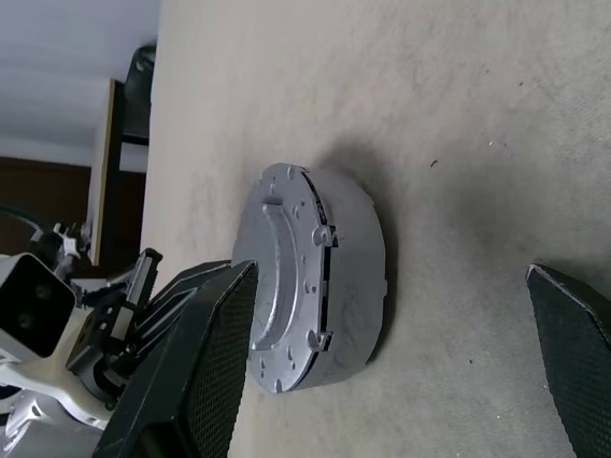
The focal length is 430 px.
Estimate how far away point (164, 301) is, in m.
0.205
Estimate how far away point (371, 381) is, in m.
0.144
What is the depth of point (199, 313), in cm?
7.6
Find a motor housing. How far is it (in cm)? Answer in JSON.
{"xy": [349, 268], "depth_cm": 13.1}
